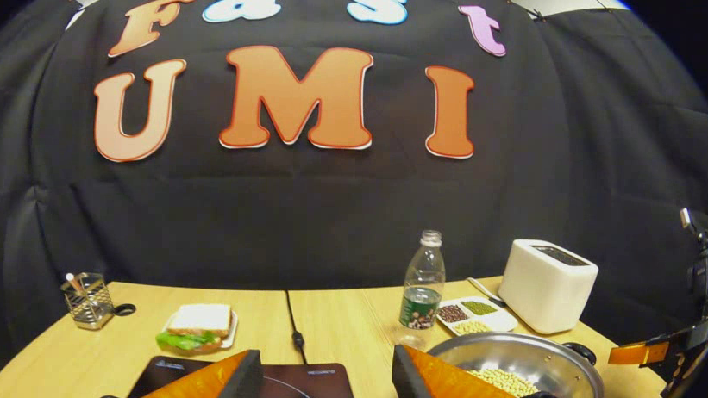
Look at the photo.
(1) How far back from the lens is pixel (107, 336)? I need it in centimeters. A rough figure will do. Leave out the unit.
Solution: 31
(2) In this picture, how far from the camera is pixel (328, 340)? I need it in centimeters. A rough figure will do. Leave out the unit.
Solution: 42
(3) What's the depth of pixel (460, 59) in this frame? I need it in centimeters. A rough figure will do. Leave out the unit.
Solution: 68
